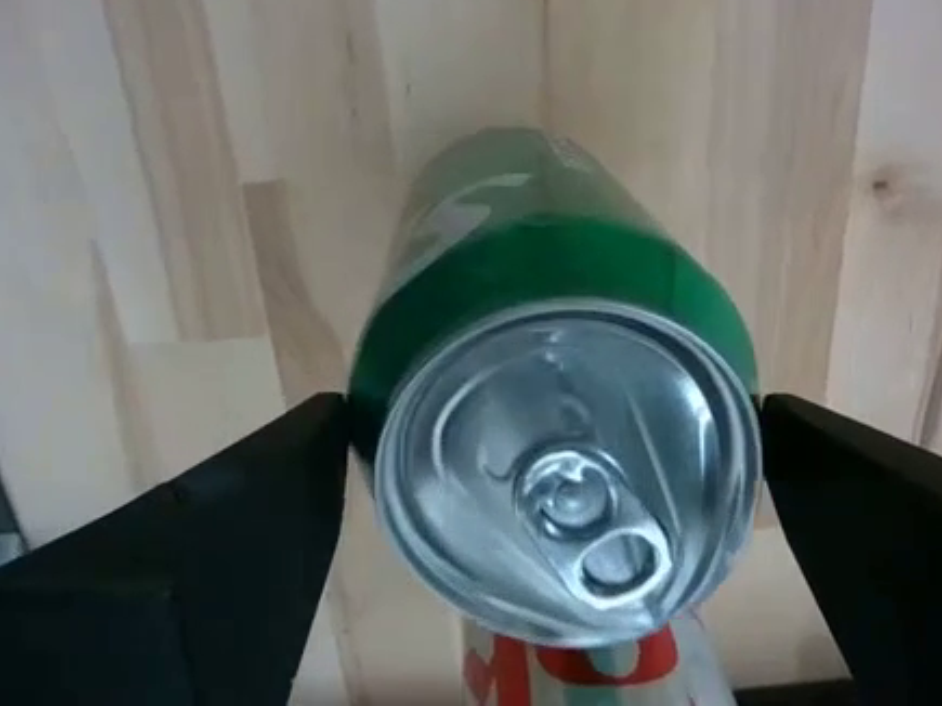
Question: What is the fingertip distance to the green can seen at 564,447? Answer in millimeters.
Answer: About 19 mm

